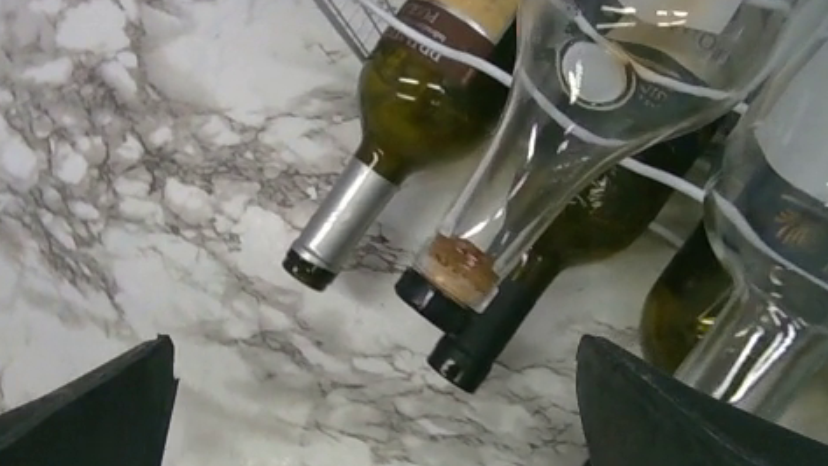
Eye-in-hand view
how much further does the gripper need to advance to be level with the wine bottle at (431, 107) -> 18.9 centimeters
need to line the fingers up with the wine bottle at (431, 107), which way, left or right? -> Right
